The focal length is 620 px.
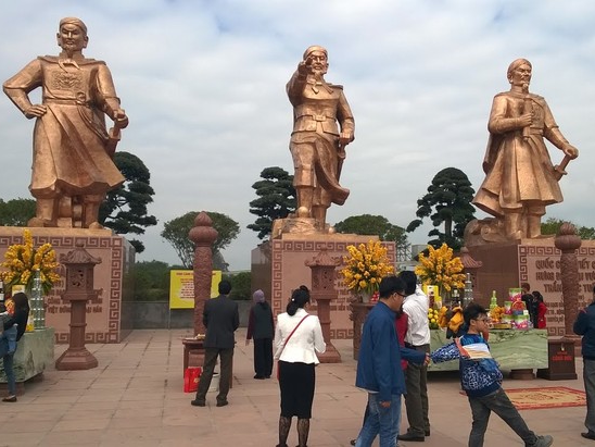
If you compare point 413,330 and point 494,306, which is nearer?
point 413,330

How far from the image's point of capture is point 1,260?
12150 millimetres

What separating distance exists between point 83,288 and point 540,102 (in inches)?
413

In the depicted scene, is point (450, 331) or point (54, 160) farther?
point (54, 160)

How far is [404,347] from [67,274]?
246 inches

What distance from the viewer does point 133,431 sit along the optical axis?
542cm

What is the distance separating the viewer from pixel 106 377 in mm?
8367

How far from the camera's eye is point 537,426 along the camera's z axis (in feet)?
18.0

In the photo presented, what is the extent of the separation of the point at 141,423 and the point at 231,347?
132 cm

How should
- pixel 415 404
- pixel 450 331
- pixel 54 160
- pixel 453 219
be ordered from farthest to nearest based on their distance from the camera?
pixel 453 219
pixel 54 160
pixel 450 331
pixel 415 404

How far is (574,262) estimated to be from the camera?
8575mm

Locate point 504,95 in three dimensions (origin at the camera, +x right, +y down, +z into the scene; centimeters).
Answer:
(463, -287, 1366)

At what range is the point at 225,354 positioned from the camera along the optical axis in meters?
6.64

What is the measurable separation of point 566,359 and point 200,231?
16.9ft

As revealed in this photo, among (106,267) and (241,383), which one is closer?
(241,383)

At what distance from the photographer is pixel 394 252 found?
14403 millimetres

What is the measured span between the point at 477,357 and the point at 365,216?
108 ft

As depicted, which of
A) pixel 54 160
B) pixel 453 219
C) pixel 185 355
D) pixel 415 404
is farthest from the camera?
pixel 453 219

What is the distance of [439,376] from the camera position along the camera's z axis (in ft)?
27.1

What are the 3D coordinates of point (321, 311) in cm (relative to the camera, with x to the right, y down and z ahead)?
(40, 142, 995)

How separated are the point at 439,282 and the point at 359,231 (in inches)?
1065

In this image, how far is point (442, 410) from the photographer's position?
20.3ft

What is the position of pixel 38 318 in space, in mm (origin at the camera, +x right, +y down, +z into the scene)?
(-3416, 1247, 8254)
